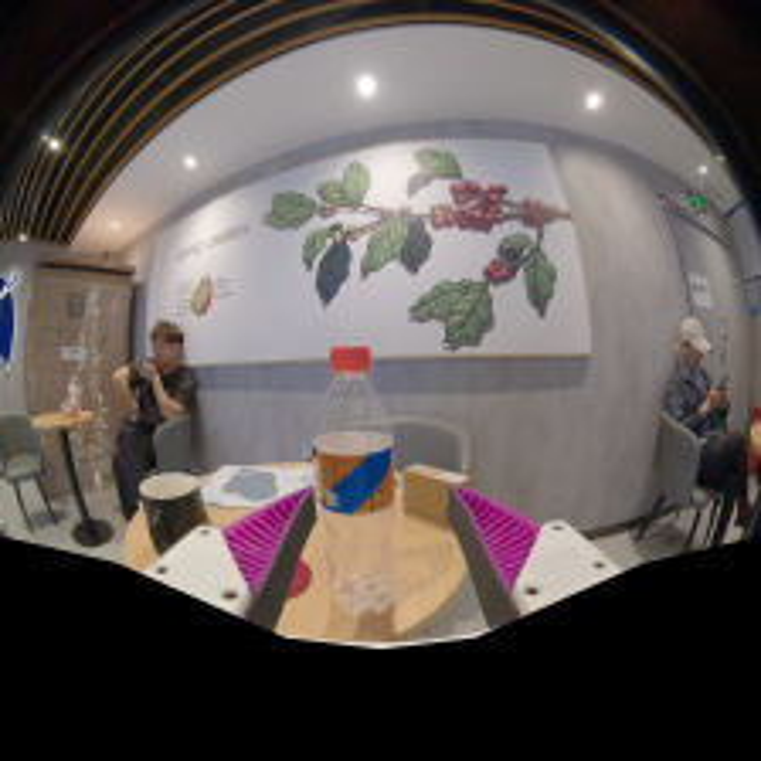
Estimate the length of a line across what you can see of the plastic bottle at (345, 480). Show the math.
Actual span ≈ 5.5 cm
Opposite edges: (317, 480), (392, 480)
Span in pixels = 392 − 317 = 75 px
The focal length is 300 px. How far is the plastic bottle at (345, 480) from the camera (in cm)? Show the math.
Depth = focal length × actual span / span in pixels = 300 × 5.5 / 75 = 22.0 cm
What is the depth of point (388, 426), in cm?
22.0
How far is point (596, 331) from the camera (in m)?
1.16
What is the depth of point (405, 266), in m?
1.32
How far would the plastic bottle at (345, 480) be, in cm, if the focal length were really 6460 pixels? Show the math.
Depth = focal length × actual span / span in pixels = 6460 × 5.5 / 75 = 473.7 cm
